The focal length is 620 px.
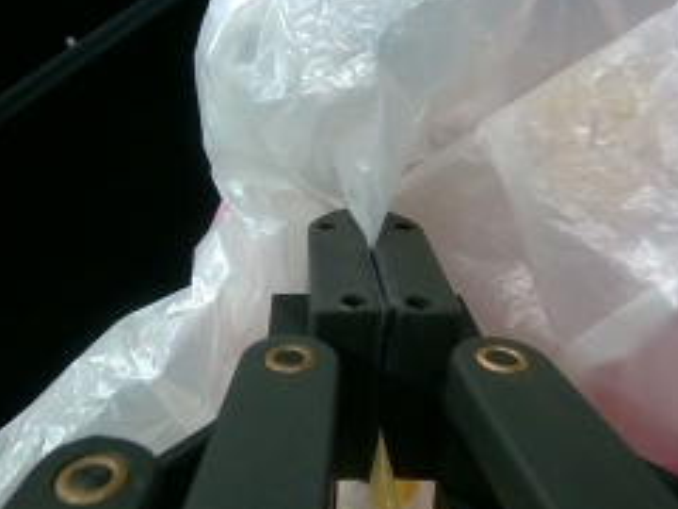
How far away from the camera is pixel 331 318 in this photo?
0.083 m

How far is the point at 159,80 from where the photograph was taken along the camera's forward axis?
1228 millimetres

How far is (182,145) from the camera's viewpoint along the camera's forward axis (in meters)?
1.299

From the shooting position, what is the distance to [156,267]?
4.423 feet

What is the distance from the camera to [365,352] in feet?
0.278

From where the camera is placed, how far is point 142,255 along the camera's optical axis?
132.1cm

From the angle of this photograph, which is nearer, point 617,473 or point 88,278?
point 617,473

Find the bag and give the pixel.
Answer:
(549,151)

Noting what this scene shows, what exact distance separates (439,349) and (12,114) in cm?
120.6

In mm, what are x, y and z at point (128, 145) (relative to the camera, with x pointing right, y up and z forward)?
(-434, 225, 1232)

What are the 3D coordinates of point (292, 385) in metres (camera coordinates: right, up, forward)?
(-0.006, -0.015, 0.072)

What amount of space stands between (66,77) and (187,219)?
39.2 centimetres

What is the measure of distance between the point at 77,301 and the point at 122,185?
264 mm

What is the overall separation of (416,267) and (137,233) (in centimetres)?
128.6

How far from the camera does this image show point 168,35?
3.973ft

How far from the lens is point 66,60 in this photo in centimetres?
110.9
